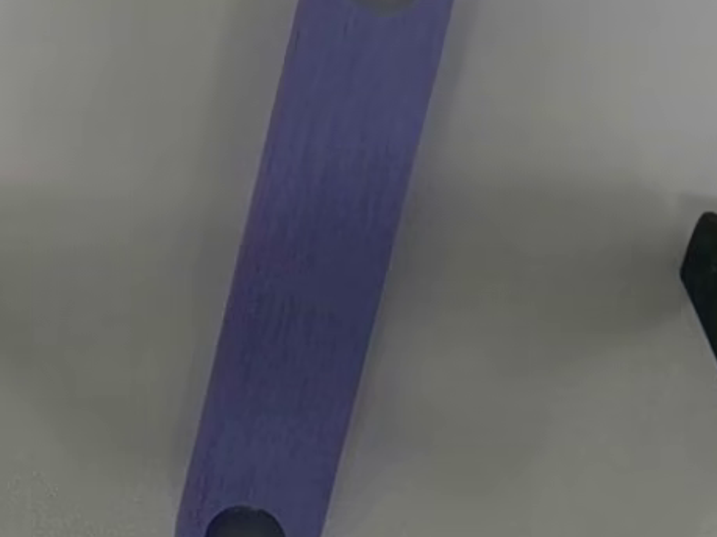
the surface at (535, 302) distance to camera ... 13 cm.
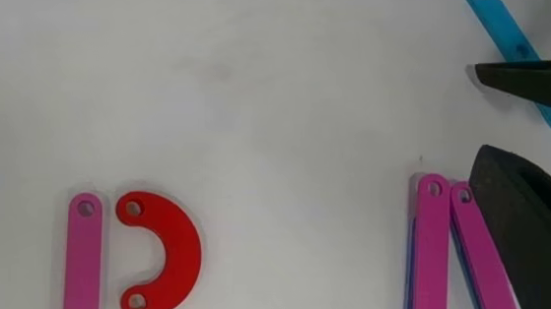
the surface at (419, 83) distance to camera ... 43 cm.
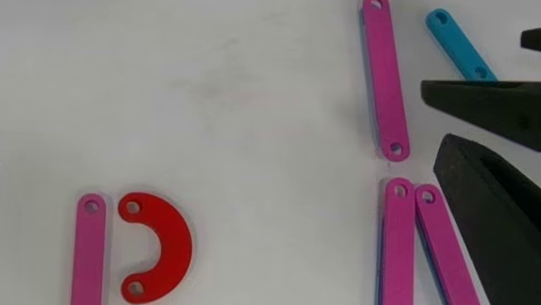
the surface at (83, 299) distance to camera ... 33 cm.
